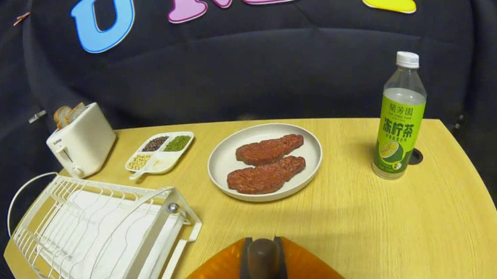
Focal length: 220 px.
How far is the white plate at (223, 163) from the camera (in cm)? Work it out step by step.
Actual size ≈ 19.2 cm
Edges: (208, 162), (320, 162)
Size in pixels = 320 − 208 = 112 px
Distance = focal length × actual size ÷ size in pixels = 220 × 19.2 ÷ 112 = 37.7 cm
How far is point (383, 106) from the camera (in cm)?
25.5
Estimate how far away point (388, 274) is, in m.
0.180
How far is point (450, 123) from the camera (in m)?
0.525
